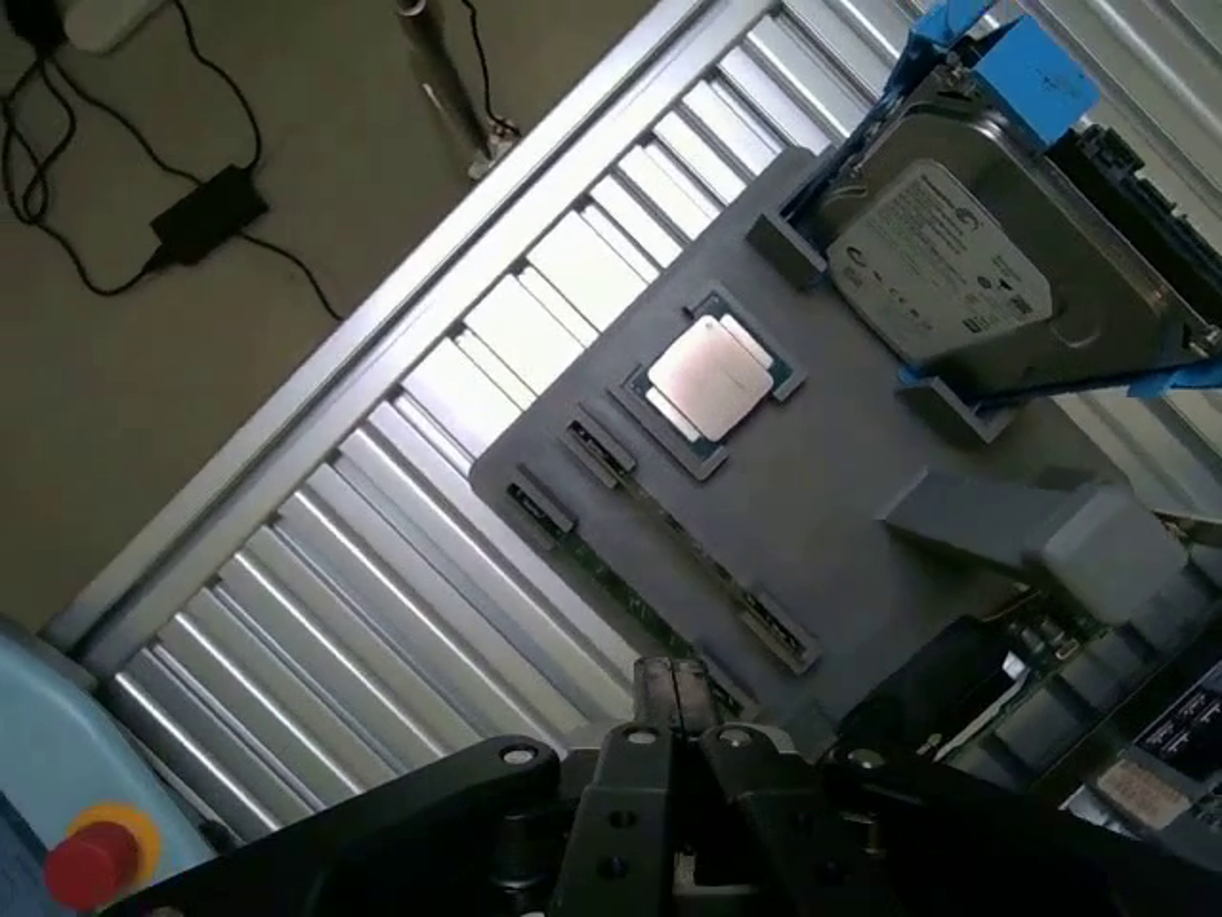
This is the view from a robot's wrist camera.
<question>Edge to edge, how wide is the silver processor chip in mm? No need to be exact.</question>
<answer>48</answer>
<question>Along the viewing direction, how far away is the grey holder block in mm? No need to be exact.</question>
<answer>326</answer>
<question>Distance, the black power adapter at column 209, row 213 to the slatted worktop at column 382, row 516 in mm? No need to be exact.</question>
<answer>1071</answer>
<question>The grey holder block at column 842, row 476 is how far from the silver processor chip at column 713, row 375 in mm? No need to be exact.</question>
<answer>73</answer>
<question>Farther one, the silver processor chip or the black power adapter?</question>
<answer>black power adapter</answer>
